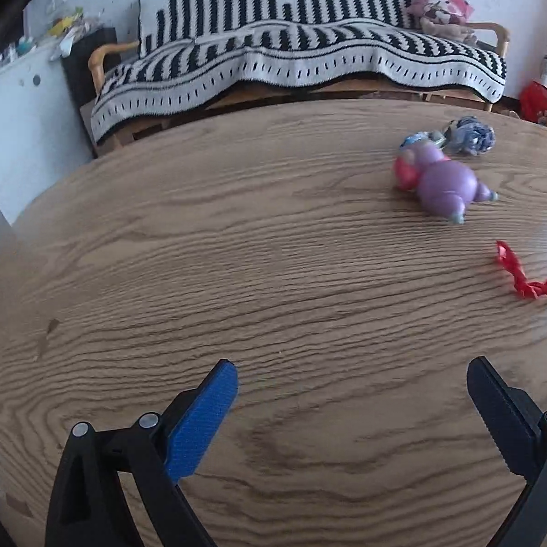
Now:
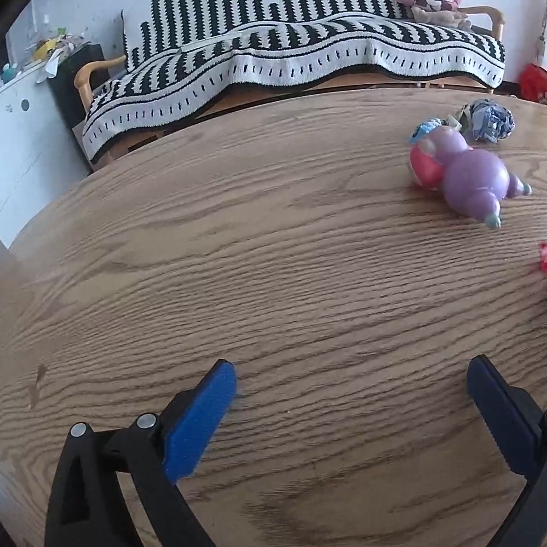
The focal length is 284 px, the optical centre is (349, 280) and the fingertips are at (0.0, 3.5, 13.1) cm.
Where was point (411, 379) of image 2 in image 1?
[378, 334]
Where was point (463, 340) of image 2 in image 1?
[423, 309]
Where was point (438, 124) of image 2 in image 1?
[423, 136]
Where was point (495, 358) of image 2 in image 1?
[449, 325]
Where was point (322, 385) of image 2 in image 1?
[307, 333]
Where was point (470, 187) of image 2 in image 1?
[439, 191]
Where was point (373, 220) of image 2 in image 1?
[359, 212]
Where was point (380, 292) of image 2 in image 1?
[359, 267]
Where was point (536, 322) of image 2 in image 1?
[490, 303]
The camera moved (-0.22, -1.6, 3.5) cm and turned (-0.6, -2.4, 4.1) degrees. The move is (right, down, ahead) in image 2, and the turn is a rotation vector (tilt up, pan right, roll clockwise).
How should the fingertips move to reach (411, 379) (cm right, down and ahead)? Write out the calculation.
In image 1: (378, 334)
Lens distortion: too large to triangulate
Estimated depth ≈ 11.2 cm
Right of the camera ≈ 2.6 cm
Down from the camera ≈ 4.1 cm
From the fingertips = (right, down, depth) - fingertips = (2.6, 4.1, 11.2) - (0.0, 3.5, 13.1) = (2.6, 0.6, -1.9) cm
Is that point where the fingertips would close? maybe
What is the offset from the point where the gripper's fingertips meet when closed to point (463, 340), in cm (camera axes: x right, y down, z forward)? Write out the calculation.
In image 1: (423, 309)
Lens distortion: too large to triangulate
Estimated depth ≈ 12.1 cm
Right of the camera ≈ 5.2 cm
Down from the camera ≈ 2.7 cm
From the fingertips = (right, down, depth) - fingertips = (5.2, 2.7, 12.1) - (0.0, 3.5, 13.1) = (5.2, -0.8, -1.0) cm
Is that point where the fingertips would close? no
